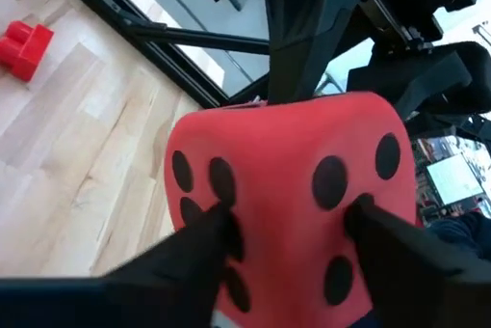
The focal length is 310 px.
Question: How far must I translate sideways so my jaws align with the die, in cm?
Answer: left: 0.5

Question: In camera terms, does the TCP go up or down to point at the die?
Answer: up

